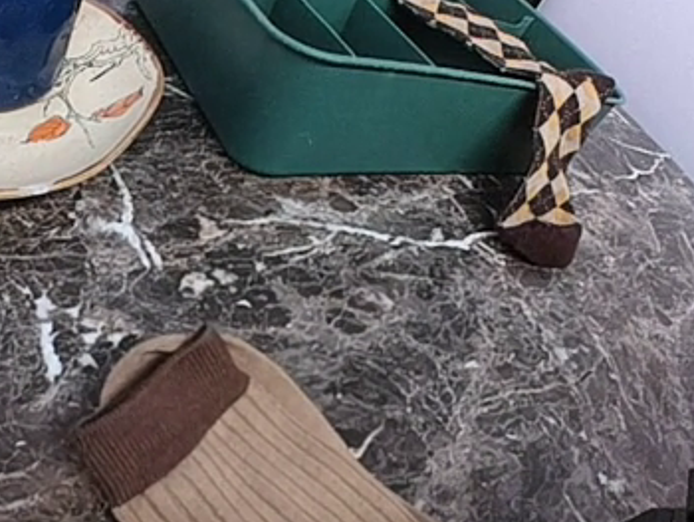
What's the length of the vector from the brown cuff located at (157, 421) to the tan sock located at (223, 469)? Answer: I'd say 2.7 centimetres.
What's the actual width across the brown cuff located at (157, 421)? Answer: Close to 3.0 centimetres.
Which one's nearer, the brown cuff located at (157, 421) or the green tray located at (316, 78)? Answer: The brown cuff is in front.
